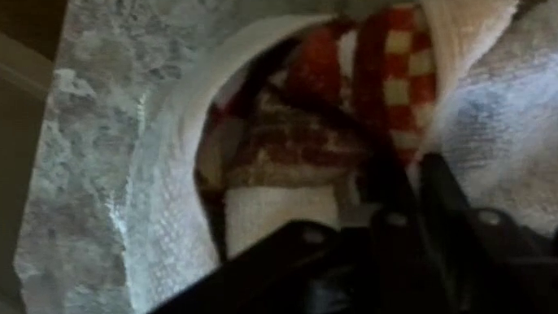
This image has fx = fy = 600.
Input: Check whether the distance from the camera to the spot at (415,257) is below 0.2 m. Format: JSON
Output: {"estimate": true}
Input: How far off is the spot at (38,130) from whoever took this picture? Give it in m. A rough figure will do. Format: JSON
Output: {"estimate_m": 0.73}
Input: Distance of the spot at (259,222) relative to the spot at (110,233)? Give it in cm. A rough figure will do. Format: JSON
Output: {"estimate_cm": 14}
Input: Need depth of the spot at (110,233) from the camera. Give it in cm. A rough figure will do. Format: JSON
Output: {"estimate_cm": 27}
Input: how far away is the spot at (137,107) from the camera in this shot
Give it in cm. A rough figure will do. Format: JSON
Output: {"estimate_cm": 24}
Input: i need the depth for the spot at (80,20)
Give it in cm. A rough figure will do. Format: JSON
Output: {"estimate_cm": 23}
